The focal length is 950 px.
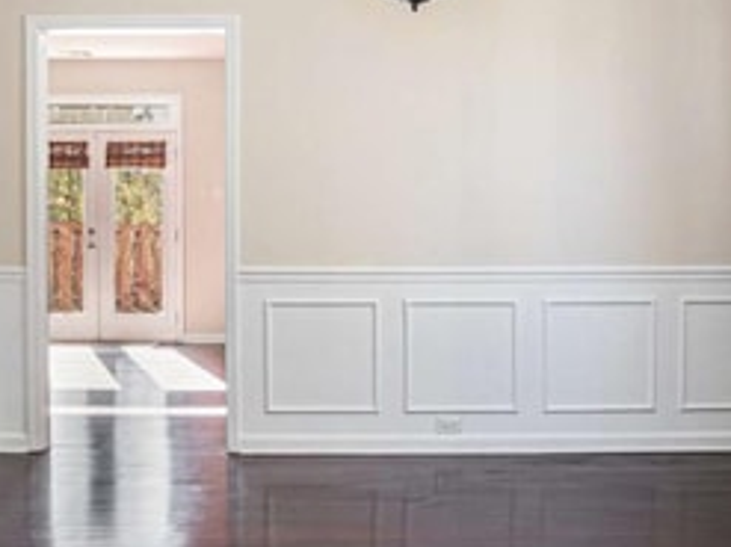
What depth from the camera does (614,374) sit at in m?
4.96

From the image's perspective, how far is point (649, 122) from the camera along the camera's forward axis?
4906 mm

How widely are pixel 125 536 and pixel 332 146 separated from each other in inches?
87.1

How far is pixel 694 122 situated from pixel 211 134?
5558mm

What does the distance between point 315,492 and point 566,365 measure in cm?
153

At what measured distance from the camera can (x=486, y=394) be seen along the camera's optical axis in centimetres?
499

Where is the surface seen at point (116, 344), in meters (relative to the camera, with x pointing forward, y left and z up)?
(9.43, 2.40, -0.68)

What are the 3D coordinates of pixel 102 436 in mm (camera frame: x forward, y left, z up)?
(5451, 1463, -905)

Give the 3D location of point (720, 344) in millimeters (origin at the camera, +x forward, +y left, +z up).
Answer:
(4949, -1879, -372)

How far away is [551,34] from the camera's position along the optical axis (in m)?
4.89

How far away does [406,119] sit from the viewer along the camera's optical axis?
16.2ft

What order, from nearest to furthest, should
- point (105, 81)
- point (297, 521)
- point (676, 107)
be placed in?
point (297, 521) < point (676, 107) < point (105, 81)

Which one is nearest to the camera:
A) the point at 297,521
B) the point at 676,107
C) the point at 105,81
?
the point at 297,521

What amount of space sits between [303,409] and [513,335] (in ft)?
3.82

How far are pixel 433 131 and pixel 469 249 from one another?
0.65 meters

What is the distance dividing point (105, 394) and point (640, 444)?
3.67m

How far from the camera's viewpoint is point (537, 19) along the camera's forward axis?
4.89 m

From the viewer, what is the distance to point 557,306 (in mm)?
4965

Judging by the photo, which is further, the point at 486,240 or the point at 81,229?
the point at 81,229

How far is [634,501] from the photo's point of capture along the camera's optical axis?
13.4 ft

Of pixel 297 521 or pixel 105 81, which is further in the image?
pixel 105 81

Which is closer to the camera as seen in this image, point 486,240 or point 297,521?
point 297,521

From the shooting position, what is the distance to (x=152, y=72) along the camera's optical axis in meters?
9.40
